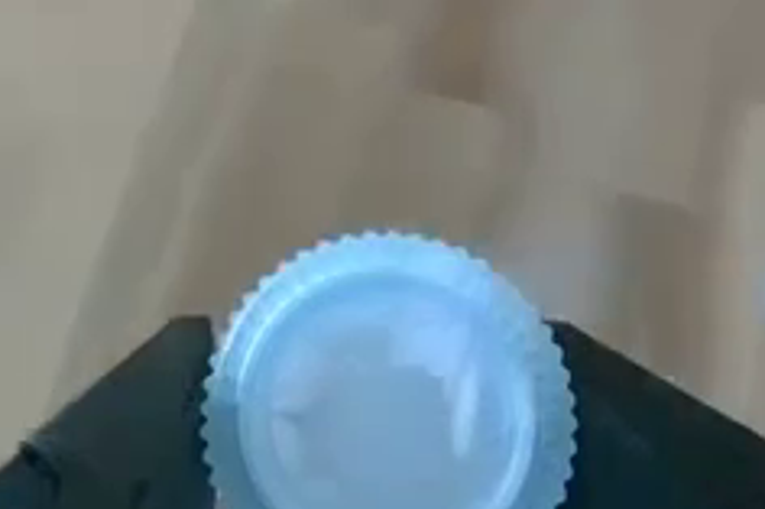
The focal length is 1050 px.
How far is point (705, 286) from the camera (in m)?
0.354
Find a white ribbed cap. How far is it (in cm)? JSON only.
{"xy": [387, 419], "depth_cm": 8.4}
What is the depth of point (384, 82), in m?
0.381
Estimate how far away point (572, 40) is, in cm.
39.0
